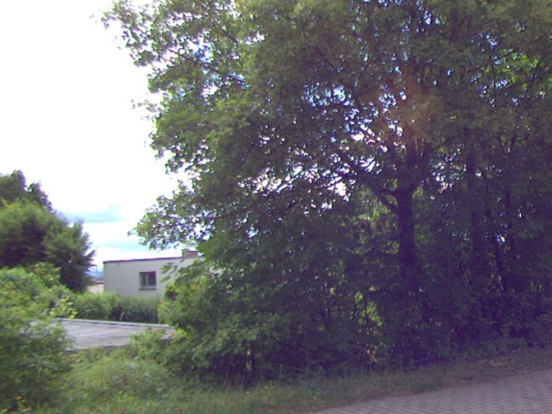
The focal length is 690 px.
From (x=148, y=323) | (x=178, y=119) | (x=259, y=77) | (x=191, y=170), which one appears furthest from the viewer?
(x=191, y=170)

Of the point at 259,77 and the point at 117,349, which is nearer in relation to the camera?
the point at 259,77

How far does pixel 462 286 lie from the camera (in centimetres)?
977

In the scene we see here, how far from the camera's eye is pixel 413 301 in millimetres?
8799

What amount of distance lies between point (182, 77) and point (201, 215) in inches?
61.5

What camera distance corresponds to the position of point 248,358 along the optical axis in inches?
340

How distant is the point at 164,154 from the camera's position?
7965mm

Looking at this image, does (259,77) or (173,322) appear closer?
(259,77)

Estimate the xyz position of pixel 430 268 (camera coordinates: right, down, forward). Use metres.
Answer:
(2.41, 0.92, 10.59)

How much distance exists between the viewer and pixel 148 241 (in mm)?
9201

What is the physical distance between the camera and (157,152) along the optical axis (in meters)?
7.79

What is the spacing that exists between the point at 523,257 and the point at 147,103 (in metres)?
5.82

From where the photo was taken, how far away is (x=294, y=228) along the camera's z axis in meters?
7.91

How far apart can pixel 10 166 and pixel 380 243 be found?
4574 cm

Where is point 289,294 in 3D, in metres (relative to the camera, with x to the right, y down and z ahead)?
(0.20, 1.11, 9.20)

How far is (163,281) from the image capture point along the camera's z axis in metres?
8.68

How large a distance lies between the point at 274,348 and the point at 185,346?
1056mm

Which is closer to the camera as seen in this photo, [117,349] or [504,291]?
[117,349]

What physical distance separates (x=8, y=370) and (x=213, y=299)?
7.94ft

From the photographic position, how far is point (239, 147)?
23.1ft

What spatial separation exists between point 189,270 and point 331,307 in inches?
97.2

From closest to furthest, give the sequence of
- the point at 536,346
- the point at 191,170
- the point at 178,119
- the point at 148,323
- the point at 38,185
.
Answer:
the point at 178,119
the point at 148,323
the point at 191,170
the point at 536,346
the point at 38,185

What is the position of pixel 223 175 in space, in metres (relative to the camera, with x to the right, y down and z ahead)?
(-0.58, -0.34, 8.34)
